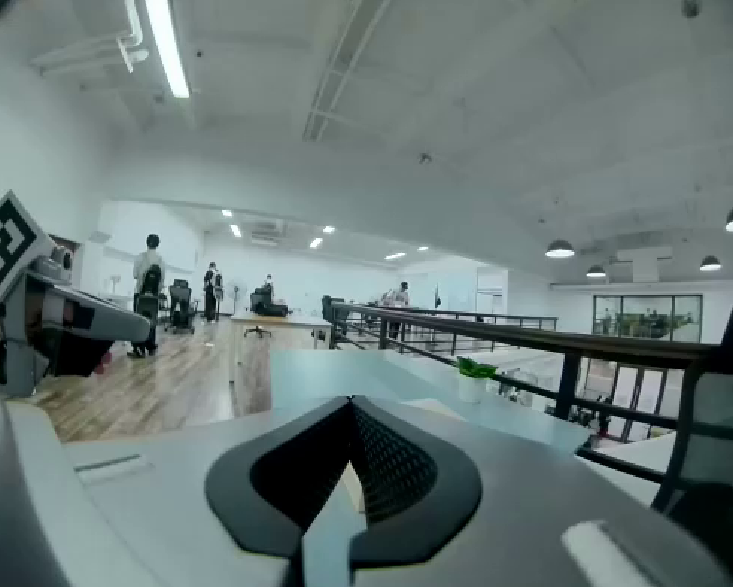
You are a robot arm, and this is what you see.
(1) Give me the depth of the point at (373, 169). Report lengths in metres. Format: JSON
Solution: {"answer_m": 3.02}
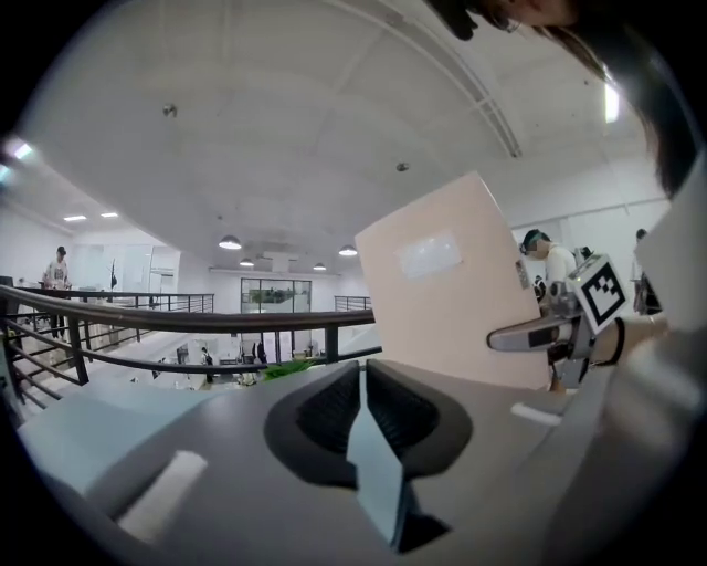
(2) Give me the depth of the point at (393, 194). Report lengths in metres. Format: JSON
Solution: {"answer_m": 3.45}
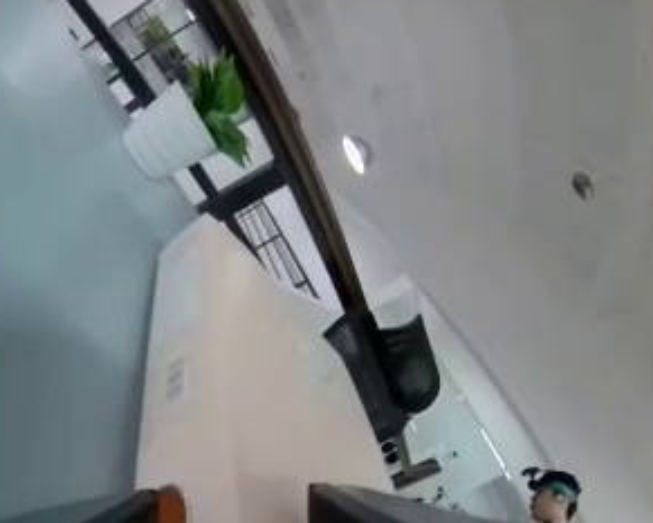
(3) Give me the depth of the point at (149, 182). Report lengths in metres. Format: JSON
Solution: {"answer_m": 0.39}
